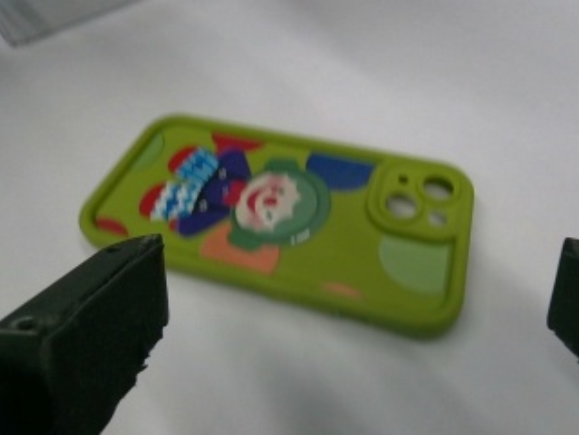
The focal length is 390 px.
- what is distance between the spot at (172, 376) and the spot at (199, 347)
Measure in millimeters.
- 12 mm
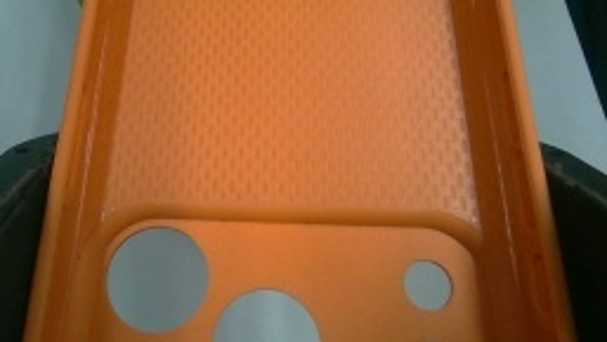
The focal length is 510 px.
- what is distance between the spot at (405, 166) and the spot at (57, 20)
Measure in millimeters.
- 195 mm
